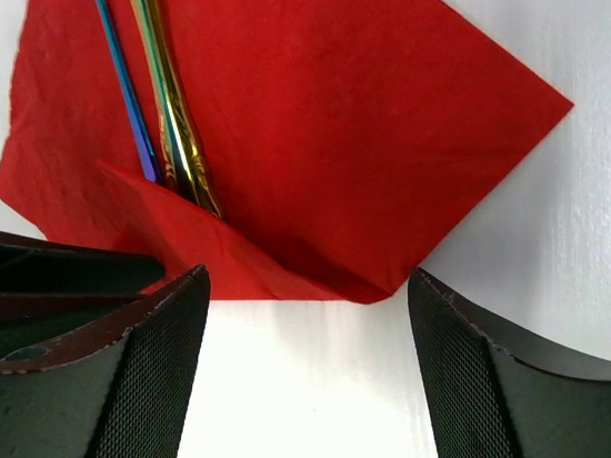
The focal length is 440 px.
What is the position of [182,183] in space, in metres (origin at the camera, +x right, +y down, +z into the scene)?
(-0.050, -0.018, 0.179)

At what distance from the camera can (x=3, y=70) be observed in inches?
8.74

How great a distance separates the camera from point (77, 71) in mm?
195

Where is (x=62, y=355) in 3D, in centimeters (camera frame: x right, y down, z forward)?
(-4.2, 2.2, 7.6)

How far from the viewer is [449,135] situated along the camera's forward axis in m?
0.129

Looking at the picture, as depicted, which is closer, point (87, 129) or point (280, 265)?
point (280, 265)

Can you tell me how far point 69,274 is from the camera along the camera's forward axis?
0.579ft

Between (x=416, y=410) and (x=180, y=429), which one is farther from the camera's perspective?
(x=416, y=410)

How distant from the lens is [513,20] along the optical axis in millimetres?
114

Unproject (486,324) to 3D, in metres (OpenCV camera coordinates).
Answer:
(0.041, 0.021, 0.097)

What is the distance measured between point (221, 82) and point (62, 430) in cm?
12.8

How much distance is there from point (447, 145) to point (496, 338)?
0.209 feet

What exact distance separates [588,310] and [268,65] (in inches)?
5.07

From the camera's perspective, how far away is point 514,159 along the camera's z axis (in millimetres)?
123

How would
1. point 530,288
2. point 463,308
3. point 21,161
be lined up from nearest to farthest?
point 463,308, point 530,288, point 21,161

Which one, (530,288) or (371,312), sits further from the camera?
(371,312)

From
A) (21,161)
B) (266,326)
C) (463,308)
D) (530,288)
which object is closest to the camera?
(463,308)

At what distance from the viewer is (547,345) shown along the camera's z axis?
85 mm

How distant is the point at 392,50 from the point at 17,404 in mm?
124

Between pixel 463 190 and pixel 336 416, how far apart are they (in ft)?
0.365

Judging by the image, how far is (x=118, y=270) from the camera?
188mm

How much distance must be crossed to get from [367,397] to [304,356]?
0.030m

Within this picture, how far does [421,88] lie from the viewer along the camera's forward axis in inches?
5.09
